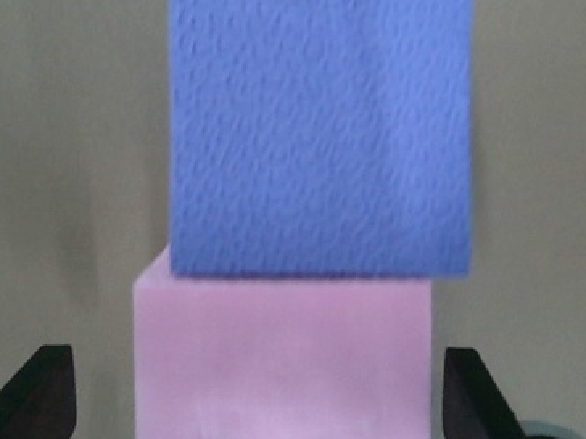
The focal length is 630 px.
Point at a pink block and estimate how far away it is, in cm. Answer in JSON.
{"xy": [284, 388], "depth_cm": 12.3}
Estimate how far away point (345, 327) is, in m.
0.12
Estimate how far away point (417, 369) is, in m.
0.12
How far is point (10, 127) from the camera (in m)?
0.18
